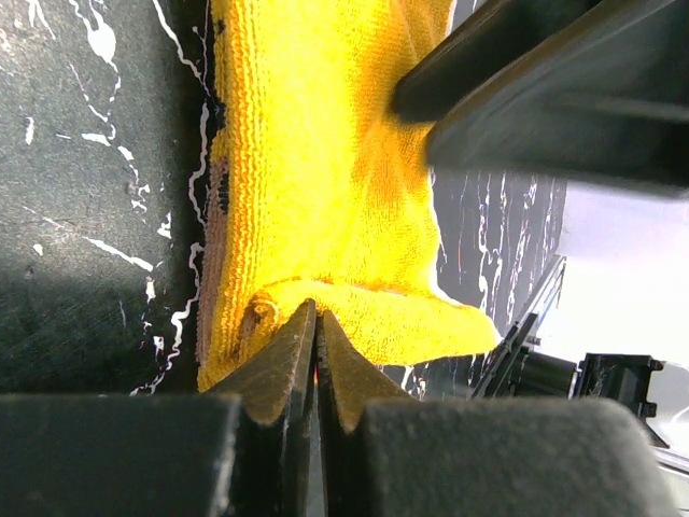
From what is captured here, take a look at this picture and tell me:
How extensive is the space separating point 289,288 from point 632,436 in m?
0.107

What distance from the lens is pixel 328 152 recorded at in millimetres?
142

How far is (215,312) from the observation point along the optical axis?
11.9cm

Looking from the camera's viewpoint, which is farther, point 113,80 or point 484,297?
point 484,297

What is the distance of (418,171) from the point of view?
0.191 metres

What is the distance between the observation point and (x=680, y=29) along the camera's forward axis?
0.403 feet

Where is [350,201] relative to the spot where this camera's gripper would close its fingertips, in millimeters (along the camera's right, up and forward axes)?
(12, 39, 11)

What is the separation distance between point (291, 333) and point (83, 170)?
0.061 m

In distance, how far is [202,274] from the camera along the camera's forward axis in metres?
0.124

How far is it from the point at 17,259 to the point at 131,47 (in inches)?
1.93

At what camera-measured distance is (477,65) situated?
164 millimetres

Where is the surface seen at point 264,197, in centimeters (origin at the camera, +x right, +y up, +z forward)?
(-2.1, 1.6, 11.8)

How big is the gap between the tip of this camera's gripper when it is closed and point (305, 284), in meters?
0.014

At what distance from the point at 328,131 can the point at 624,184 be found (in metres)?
0.089

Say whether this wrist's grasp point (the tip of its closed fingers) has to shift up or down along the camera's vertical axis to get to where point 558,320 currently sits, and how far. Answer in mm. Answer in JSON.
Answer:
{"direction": "down", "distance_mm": 84}

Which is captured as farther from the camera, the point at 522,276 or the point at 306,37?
the point at 522,276

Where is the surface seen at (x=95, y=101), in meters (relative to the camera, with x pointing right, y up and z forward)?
(-0.050, 0.032, 0.091)

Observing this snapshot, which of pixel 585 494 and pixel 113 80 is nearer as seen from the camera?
pixel 585 494

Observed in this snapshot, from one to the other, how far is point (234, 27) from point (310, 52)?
2.8cm

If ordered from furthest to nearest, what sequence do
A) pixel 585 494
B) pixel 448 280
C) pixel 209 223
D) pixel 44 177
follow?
pixel 448 280 > pixel 209 223 > pixel 44 177 > pixel 585 494

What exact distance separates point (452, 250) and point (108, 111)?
233 mm

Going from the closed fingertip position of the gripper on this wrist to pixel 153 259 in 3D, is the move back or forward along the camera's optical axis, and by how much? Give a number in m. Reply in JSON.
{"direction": "back", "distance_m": 0.039}

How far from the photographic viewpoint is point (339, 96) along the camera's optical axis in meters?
0.143

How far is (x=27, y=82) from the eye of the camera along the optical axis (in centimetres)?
8.0

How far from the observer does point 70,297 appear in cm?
9.4

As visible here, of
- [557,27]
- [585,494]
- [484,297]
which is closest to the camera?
[585,494]

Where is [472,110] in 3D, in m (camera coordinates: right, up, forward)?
(0.035, 0.041, 0.132)
